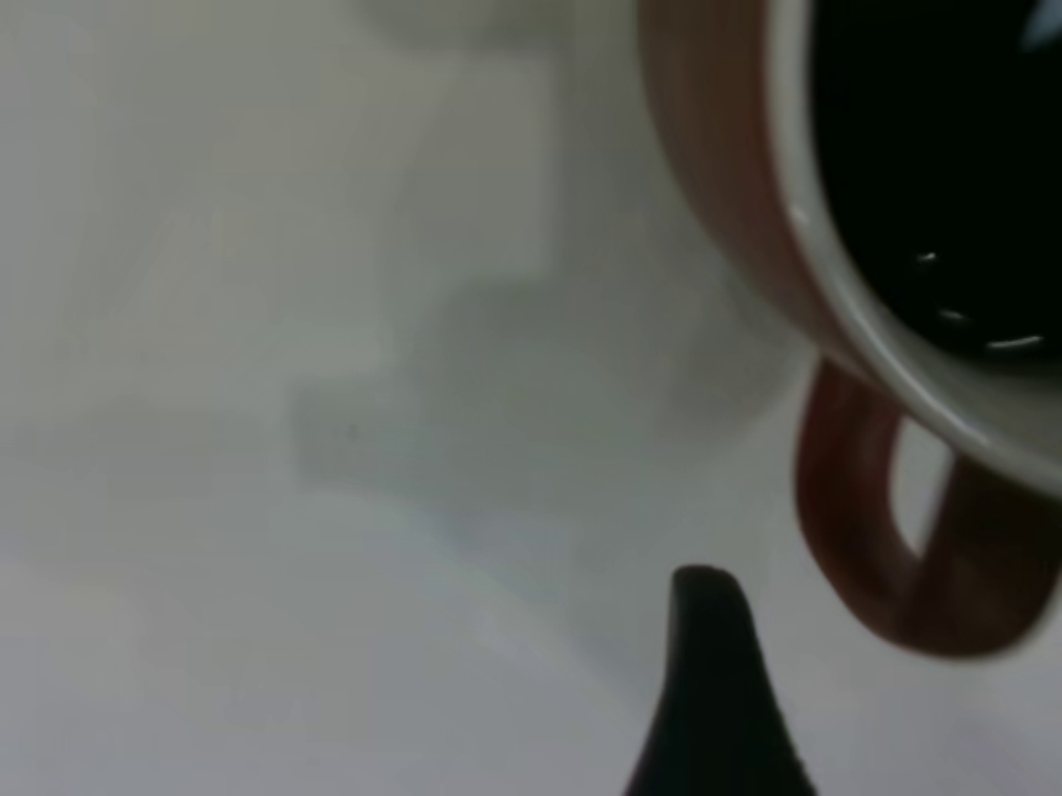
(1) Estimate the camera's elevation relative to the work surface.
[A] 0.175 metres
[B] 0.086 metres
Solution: [A]
